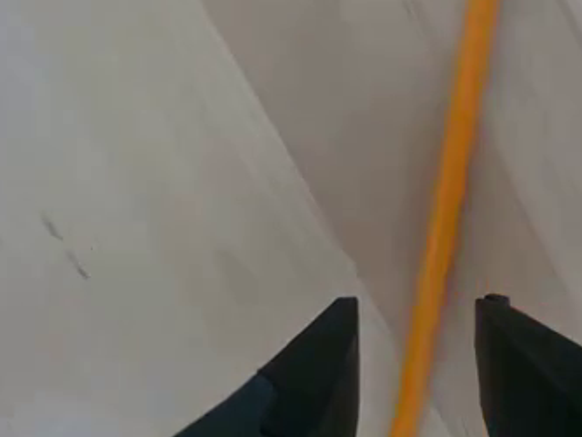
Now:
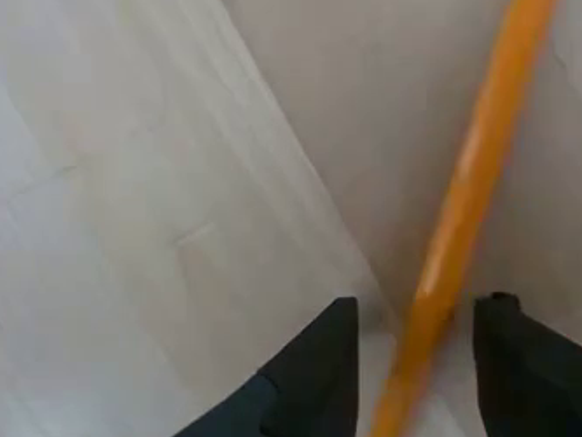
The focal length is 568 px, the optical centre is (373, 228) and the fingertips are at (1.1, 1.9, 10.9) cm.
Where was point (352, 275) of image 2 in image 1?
[346, 281]
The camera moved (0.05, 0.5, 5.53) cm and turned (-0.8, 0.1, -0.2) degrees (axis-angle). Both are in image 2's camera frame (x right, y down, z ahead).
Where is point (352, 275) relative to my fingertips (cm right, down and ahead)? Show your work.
Match in image 1: (346, 281)
Lens distortion: small
Without the rotation = (346, 281) rotated by (0.8, -0.1, 0.2) degrees = (345, 273)
Parallax in x = 345 − 352 = -7 px, too small to triangulate
Depth ≈ 10.8 cm
Right of the camera = (x − centre x) × depth / focal length = (352 − 373) × 10.8 / 568 = -0.4 cm
Down from the camera = (y − centre y) × depth / focal length = (275 − 228) × 10.8 / 568 = 0.9 cm
Offset = (right, down, depth) − fingertips = (-0.4, 0.9, 10.8) − (1.1, 1.9, 10.9) = (-1.5, -1.0, -0.1) cm
Is that point where the fingertips would close? yes
